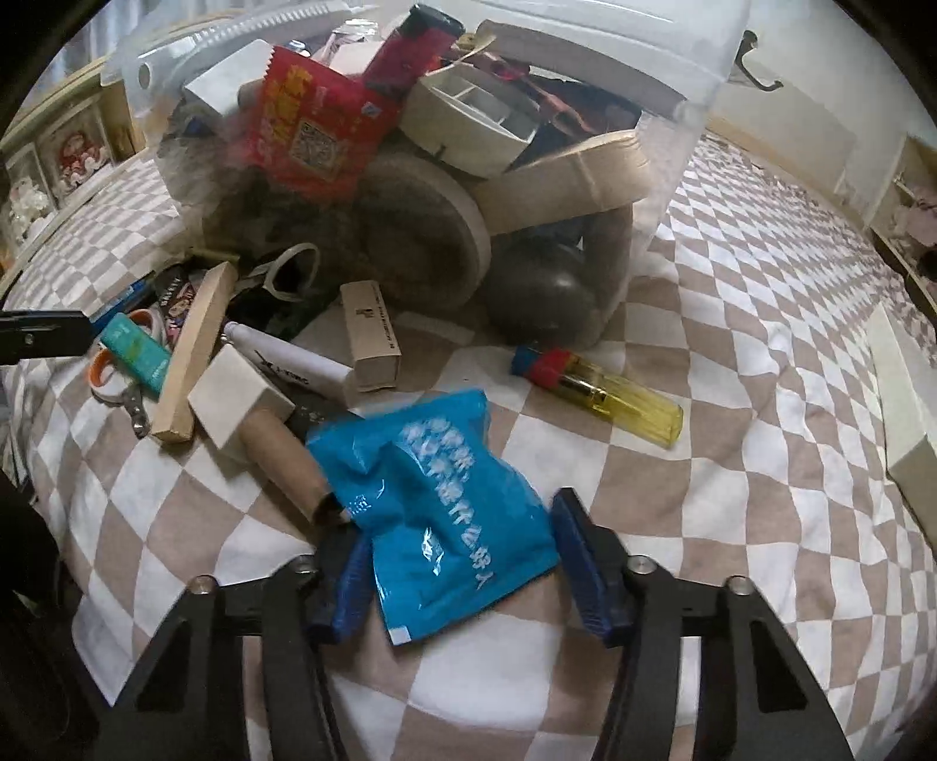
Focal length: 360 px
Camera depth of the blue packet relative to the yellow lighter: closer.
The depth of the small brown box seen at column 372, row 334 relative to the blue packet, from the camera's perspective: farther.
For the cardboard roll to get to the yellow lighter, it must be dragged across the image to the right.
